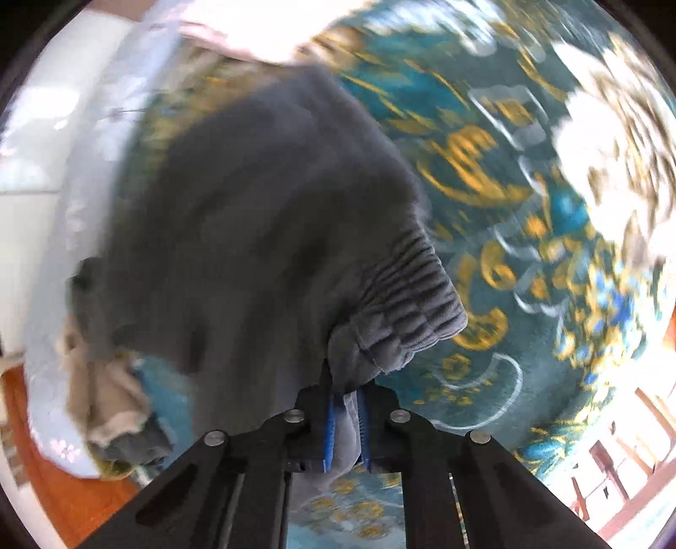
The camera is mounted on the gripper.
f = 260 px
dist the grey garment @ x=262, y=236 to the surface at x=451, y=155?
around 14.5 cm
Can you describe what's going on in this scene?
A black two-jawed gripper is pinching a dark grey garment by its gathered edge. The garment lies over a richly patterned floral fabric, with a few other crumpled cloth items off to the left.
Is the surface at x=508, y=243 located more distant from the camera compared to the surface at x=417, y=298? Write 1 for yes and 0 for no.
1
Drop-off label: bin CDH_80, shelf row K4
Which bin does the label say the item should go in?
The label says it should go in bin CDH_80.
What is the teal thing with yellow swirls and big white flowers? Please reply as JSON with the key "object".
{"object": "patterned fabric covering"}
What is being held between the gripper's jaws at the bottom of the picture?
It is a piece of dark grey clothing with a gathered elastic band.
